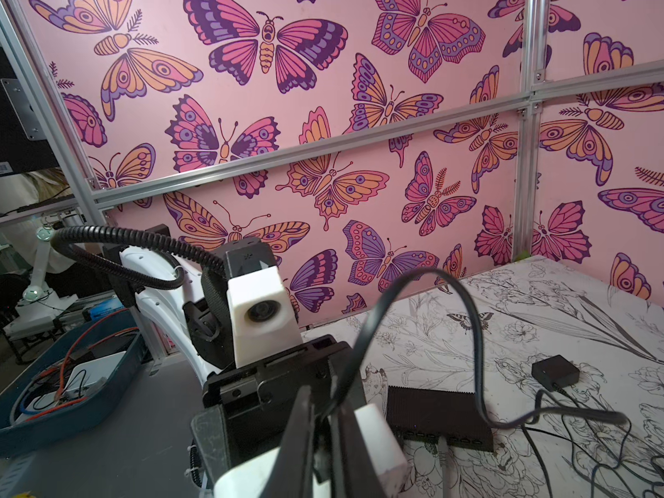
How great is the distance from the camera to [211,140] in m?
0.584

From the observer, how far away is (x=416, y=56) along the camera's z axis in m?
0.625

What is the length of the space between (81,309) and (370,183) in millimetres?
1074

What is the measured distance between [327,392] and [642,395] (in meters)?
0.499

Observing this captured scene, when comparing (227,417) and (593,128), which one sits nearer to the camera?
(227,417)

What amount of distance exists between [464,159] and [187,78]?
66.0 cm

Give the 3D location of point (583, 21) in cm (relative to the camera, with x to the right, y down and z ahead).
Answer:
(50.0, -42.6, 57.3)

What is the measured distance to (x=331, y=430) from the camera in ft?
0.265

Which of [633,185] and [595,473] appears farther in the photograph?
[633,185]

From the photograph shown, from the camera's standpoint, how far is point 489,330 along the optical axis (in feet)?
1.898

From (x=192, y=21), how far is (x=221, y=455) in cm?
66.3

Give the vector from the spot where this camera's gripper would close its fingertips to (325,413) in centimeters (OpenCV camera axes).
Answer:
(0.3, -0.1, -0.7)

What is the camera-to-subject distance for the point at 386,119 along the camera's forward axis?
651 mm

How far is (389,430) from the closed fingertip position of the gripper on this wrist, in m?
0.036

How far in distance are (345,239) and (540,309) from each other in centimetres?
43.9

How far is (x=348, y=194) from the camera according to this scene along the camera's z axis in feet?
2.248

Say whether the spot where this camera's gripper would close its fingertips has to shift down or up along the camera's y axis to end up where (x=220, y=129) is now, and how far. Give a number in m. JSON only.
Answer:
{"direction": "up", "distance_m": 0.286}

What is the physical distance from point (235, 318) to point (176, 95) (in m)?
0.571

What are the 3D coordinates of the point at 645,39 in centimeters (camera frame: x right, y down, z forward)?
(53.5, -33.7, 49.8)

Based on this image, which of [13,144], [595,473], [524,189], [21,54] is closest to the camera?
[595,473]

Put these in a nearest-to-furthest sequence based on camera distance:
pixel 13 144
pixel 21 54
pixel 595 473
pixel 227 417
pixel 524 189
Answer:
pixel 227 417, pixel 595 473, pixel 21 54, pixel 13 144, pixel 524 189

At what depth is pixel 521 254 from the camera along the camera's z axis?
83.4 centimetres

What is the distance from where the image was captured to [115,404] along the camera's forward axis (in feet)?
1.814

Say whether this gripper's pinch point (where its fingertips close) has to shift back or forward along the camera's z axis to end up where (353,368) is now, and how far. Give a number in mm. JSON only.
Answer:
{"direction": "back", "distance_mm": 22}

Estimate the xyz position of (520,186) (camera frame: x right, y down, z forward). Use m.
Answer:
(0.505, -0.160, 0.776)

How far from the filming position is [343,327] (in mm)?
671

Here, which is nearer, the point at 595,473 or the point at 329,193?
the point at 595,473
